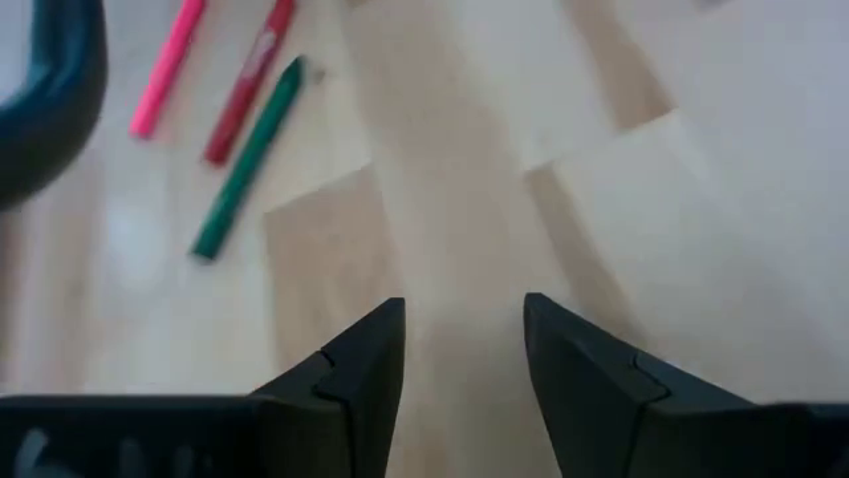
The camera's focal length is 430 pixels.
If I crop the image to keep only what lies left of the gripper, will the red crayon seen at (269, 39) still be in the crop?
Yes.

Seen from the camera, would moving leftward make the gripper's sideways miss of the red crayon worse?
No.

